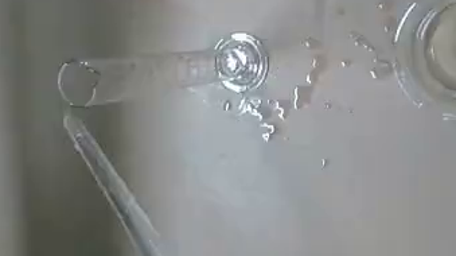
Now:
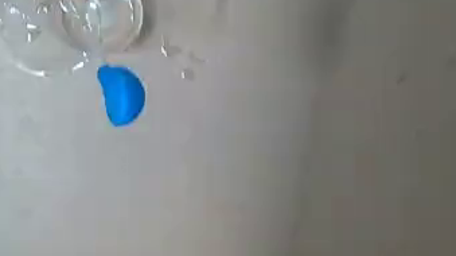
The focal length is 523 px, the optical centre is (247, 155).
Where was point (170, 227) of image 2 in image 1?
out of view
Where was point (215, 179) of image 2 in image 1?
out of view
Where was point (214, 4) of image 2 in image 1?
out of view
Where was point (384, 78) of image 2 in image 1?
out of view
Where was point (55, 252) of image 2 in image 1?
out of view
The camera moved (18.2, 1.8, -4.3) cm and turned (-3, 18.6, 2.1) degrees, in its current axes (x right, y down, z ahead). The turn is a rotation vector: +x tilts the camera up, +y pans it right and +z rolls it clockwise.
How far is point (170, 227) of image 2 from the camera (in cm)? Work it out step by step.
Same point in image 1: out of view, so can't triangulate
Depth by eye ≈ 57.0 cm
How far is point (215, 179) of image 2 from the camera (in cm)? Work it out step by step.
Same point in image 1: out of view, so can't triangulate
Depth by eye ≈ 54.9 cm
